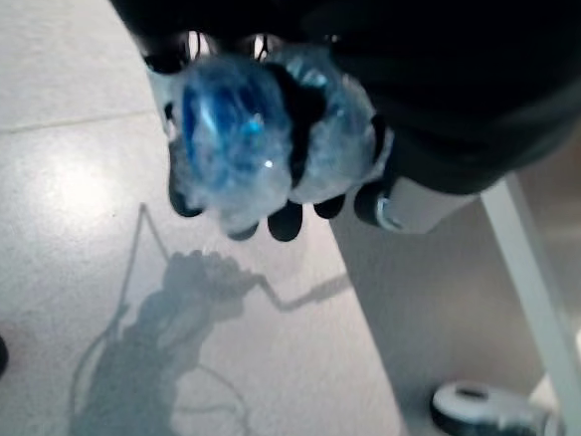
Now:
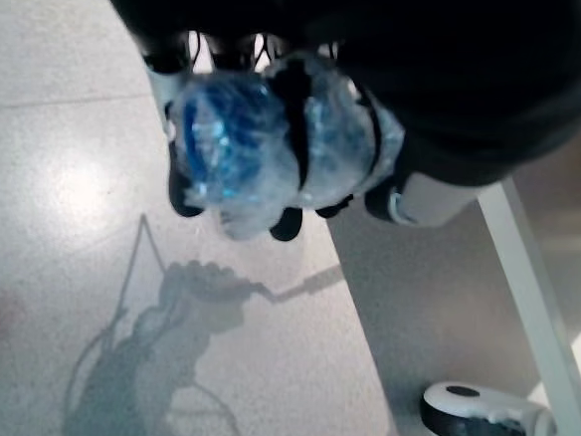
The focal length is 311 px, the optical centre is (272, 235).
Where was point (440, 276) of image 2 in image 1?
[445, 278]
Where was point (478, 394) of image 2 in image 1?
[487, 398]
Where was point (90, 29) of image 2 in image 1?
[85, 45]
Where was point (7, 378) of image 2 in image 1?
[23, 410]
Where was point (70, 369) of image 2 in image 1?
[85, 397]
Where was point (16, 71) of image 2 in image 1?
[12, 94]
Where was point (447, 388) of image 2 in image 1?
[456, 392]
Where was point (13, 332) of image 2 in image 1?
[26, 364]
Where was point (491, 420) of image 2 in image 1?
[502, 426]
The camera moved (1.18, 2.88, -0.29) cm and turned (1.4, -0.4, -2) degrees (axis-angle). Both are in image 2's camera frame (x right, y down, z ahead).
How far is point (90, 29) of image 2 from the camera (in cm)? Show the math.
Match in image 1: (85, 45)
Lens distortion: small
Corrected for the turn = (85, 45) rotated by (-1.4, 0.4, 2) degrees = (97, 50)
Disparity in y = 50 − 29 = 21 px
Pixels from centre = 50 − 235 = -185 px
Depth = (focal length × move down − pixels from centre × move ahead) ÷ disparity = (311 × 2.88 − (-185) × (-0.29)) ÷ 21 = (895.68 − 53.65) ÷ 21 = 842.03 ÷ 21 = 40.1 cm
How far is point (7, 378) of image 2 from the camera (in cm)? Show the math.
Match in image 1: (23, 410)
Lens distortion: small
Corrected for the turn = (23, 410) rotated by (-1.4, 0.4, 2) degrees = (17, 410)
Disparity in y = 410 − 378 = 32 px
Pixels from centre = 410 − 235 = 175 px
Depth = (focal length × move down − pixels from centre × move ahead) ÷ disparity = (311 × 2.88 − 175 × (-0.29)) ÷ 32 = (895.68 − (-50.75)) ÷ 32 = 946.43 ÷ 32 = 29.6 cm
